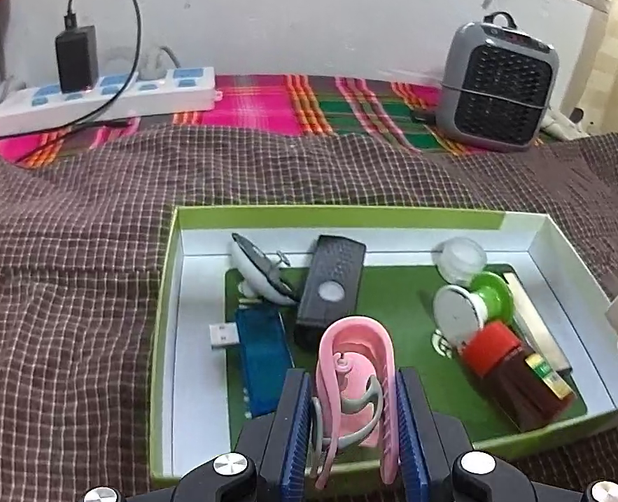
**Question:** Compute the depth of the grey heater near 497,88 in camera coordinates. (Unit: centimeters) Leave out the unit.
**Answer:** 37.6

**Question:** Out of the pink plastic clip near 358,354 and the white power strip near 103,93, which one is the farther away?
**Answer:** white power strip

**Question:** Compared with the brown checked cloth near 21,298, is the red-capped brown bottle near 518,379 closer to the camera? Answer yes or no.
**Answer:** yes

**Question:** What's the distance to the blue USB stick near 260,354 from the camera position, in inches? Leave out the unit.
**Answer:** 7.2

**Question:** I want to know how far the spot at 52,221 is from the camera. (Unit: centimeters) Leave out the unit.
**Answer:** 24.3

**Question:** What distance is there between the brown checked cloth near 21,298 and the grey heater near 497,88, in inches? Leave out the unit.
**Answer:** 17.0

